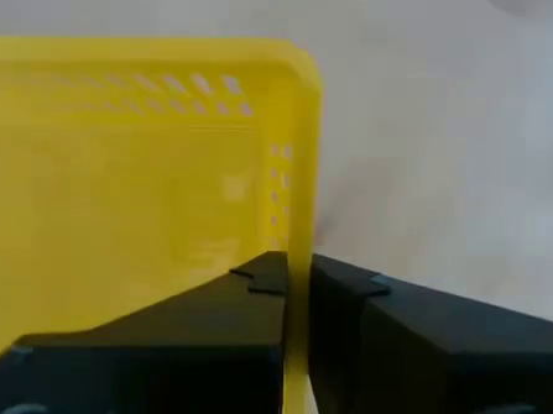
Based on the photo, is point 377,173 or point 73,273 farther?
point 377,173

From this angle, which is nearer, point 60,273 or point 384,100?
point 60,273

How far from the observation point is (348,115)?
7.01 inches

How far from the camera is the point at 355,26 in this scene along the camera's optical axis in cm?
17.3

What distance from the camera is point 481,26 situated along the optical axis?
0.186 meters

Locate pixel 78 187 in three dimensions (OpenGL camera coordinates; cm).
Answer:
(-7.8, 0.8, -15.3)

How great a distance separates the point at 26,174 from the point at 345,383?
14.4cm

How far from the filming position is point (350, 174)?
182 mm

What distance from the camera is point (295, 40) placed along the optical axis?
6.64 inches

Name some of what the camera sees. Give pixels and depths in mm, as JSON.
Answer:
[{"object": "yellow basket", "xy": [76, 190], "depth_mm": 153}]

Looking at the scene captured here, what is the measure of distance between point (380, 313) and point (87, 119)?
13.4 centimetres

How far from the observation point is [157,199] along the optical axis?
0.519ft

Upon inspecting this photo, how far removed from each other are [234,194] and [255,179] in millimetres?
10

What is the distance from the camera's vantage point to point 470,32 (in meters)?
0.185

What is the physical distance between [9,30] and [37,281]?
9.9 cm

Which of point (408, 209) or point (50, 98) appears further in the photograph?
point (408, 209)

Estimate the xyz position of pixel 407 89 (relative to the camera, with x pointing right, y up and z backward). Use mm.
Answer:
(58, 53, -182)

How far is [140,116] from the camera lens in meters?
0.152
